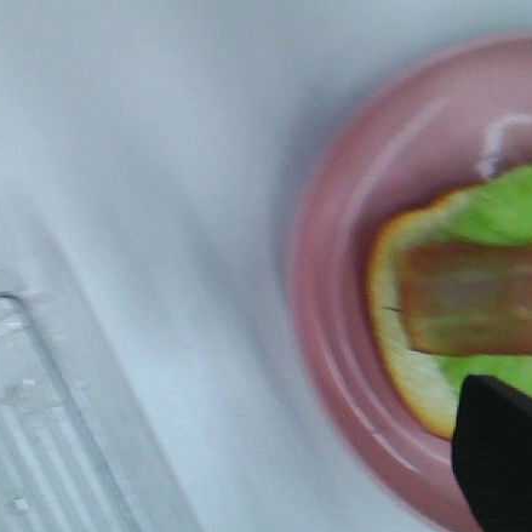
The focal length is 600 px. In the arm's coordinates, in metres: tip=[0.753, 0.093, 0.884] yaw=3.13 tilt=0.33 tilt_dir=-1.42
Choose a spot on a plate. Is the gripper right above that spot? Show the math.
Plate: pixel (498, 102)
Spot straight below the gripper: (226, 322)
Gap right in the image ≈ 0.113 m
Gap up in the image ≈ 0.097 m
Image right, in the arm's axes = (cos(yaw), sin(yaw)) = (cos(3.13), sin(3.13)) = (-1.000, 0.012)
Image up, in the arm's axes = (-sin(yaw), cos(yaw)) = (-0.012, -1.000)
Move = gap right × image right + gap up × image up = 0.113 × (-1.000, 0.012) + 0.097 × (-0.012, -1.000) = (-0.114, -0.096) m
New position = tip + move = (0.753, 0.093) + (-0.114, -0.096) = (0.639, -0.003) m
Distance to move = √((-0.114)² + (-0.096)²) = 0.149 m
Lined up (within 0.02 m)? 0.149 ≥ 0.02, so no
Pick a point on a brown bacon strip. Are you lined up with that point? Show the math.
Brown bacon strip: pixel (472, 297)
Spot straight below the gripper: (226, 322)
Gap right in the image ≈ 0.097 m
Gap up in the image ≈ 0.016 m
Image right, in the arm's axes = (cos(yaw), sin(yaw)) = (cos(3.13), sin(3.13)) = (-1.000, 0.012)
Image up, in the arm's axes = (-sin(yaw), cos(yaw)) = (-0.012, -1.000)
Move = gap right × image right + gap up × image up = 0.097 × (-1.000, 0.012) + 0.016 × (-0.012, -1.000) = (-0.097, -0.015) m
New position = tip + move = (0.753, 0.093) + (-0.097, -0.015) = (0.656, 0.078) m
Distance to move = √((-0.097)² + (-0.015)²) = 0.098 m
Lined up (within 0.02 m)? 0.098 ≥ 0.02, so no
